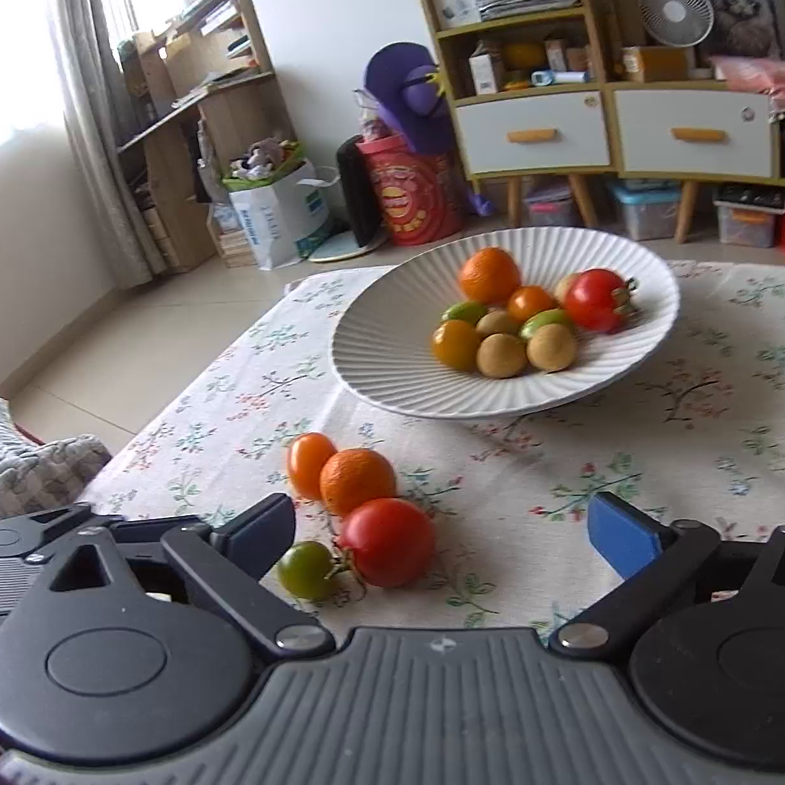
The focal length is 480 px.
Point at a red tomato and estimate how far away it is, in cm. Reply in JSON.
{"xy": [389, 537], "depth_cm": 18.1}
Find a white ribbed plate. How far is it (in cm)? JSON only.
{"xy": [382, 357], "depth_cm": 28.4}
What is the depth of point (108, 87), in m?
1.528
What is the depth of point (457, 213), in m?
1.367
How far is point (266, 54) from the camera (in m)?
1.365
